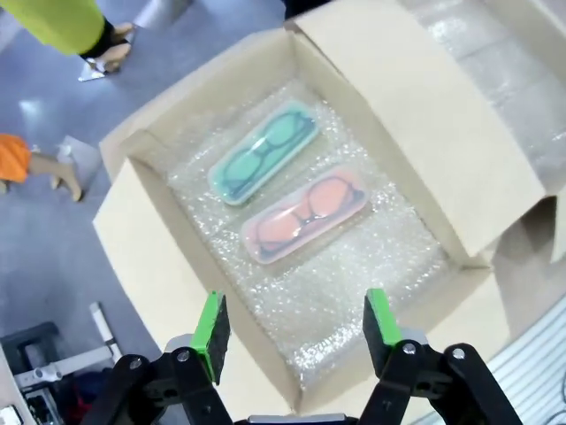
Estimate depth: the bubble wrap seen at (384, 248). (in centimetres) 39 cm.
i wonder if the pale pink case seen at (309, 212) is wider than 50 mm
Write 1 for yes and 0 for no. 1
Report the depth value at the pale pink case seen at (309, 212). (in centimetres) 41 cm.
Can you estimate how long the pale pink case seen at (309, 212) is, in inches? 7 in.
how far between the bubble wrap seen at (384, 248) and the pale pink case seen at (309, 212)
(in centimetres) 11 cm.
